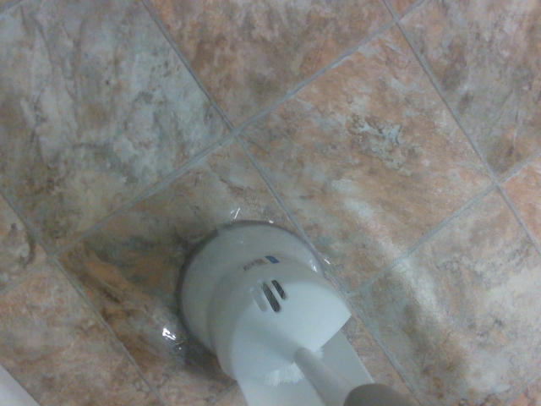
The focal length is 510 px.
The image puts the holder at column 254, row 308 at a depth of 32.6 centimetres.
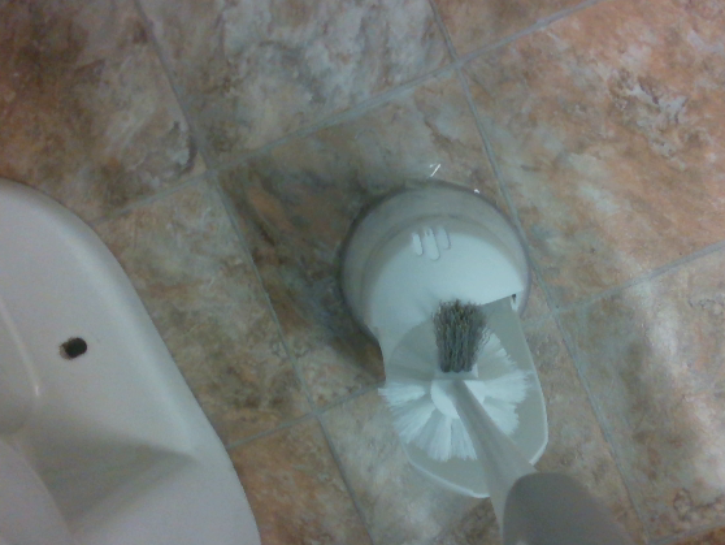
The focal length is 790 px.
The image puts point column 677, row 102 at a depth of 57.2 centimetres.
